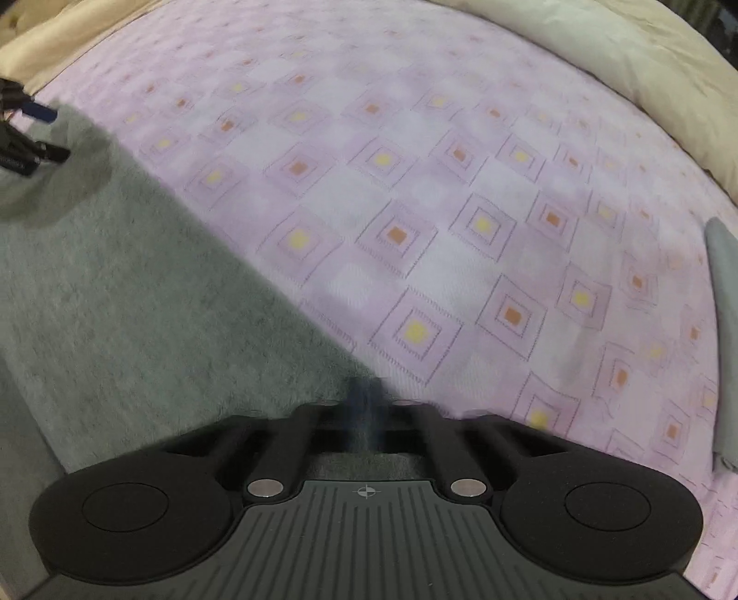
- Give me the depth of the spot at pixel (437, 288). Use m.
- I'd say 0.153 m.
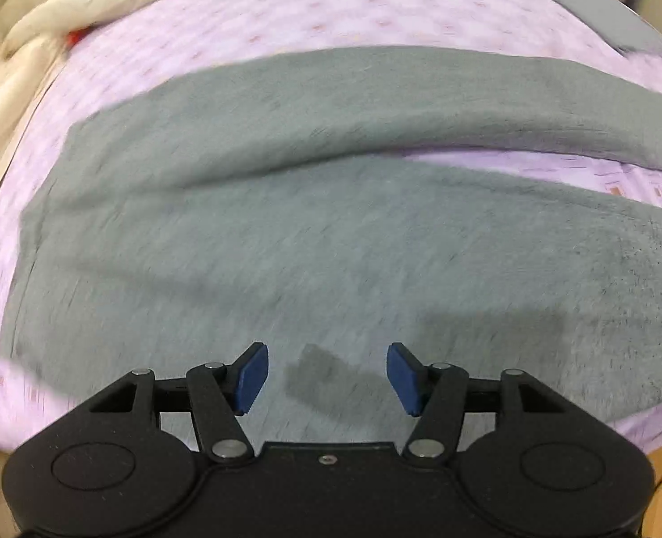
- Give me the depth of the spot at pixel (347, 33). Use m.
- I'd say 0.292 m.
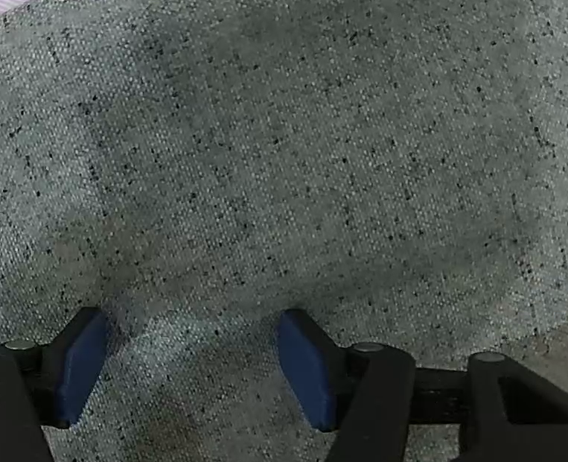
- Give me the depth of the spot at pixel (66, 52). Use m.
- I'd say 0.134 m.
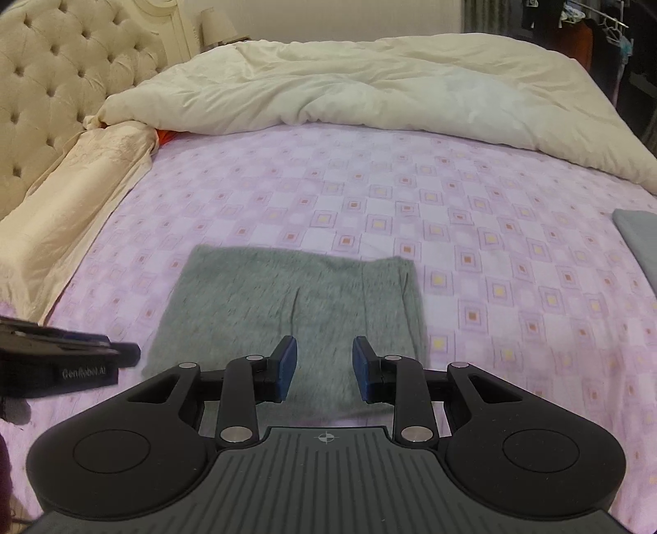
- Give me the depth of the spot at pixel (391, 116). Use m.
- I'd say 0.548 m.
